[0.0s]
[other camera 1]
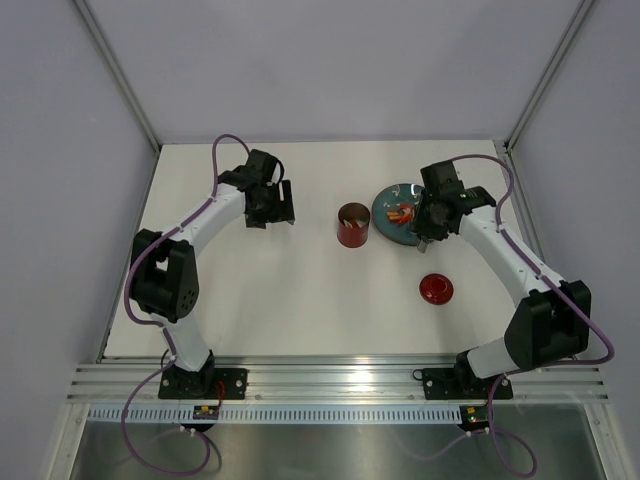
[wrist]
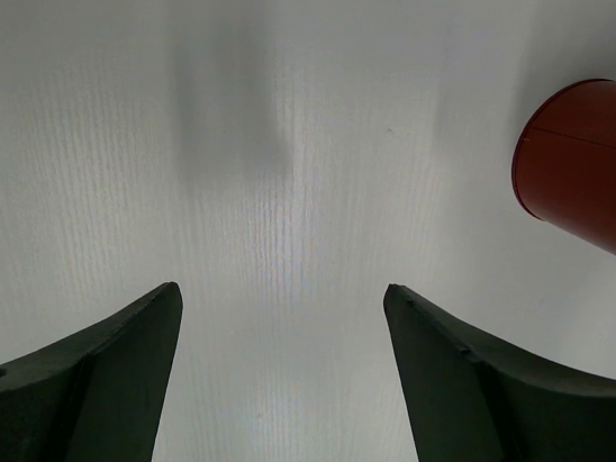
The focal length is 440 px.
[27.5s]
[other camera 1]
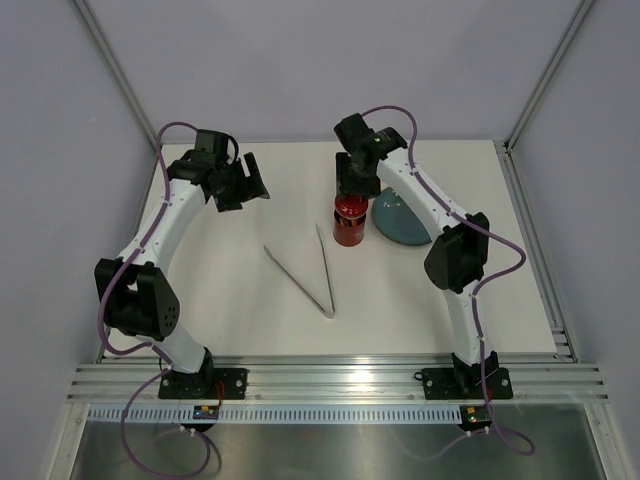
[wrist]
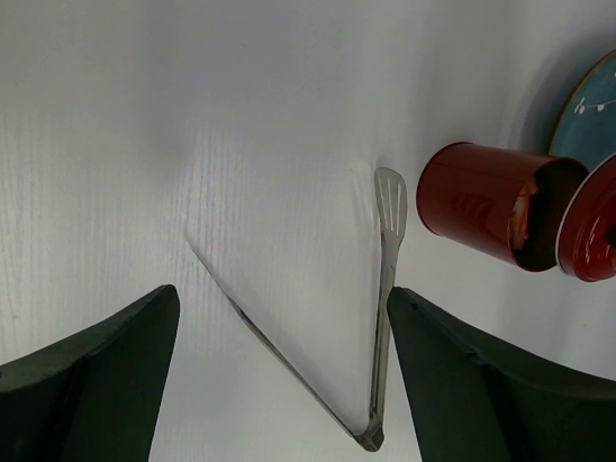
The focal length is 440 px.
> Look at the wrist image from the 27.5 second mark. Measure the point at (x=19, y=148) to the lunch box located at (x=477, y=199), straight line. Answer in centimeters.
30.8 centimetres.
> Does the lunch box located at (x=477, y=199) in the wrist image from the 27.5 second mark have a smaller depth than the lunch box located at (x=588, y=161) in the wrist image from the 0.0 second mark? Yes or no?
No.
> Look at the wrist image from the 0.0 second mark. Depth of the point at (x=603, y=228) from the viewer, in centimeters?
20.9 centimetres.
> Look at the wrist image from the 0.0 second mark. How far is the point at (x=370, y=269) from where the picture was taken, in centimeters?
26.5 centimetres.
